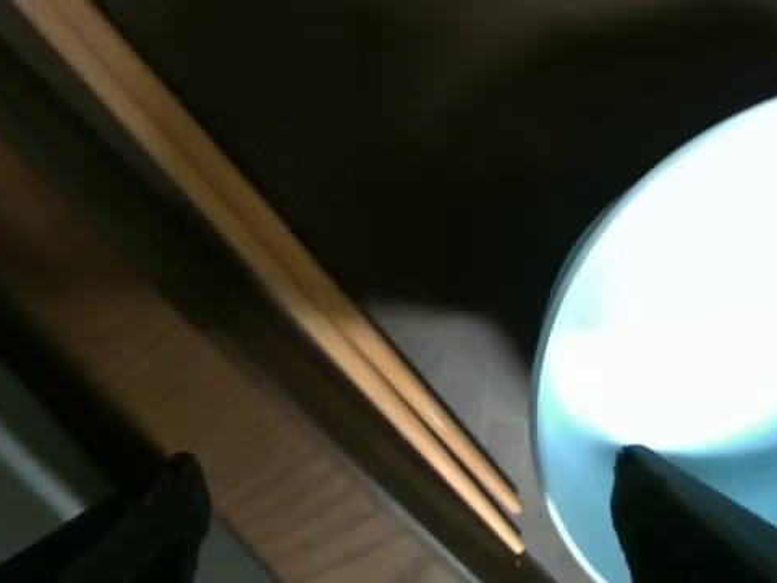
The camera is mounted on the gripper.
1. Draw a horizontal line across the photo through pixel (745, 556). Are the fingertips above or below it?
above
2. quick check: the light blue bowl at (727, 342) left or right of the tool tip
right
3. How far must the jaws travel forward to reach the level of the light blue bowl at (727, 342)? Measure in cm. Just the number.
5.3
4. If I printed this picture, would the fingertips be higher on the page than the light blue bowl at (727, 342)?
no
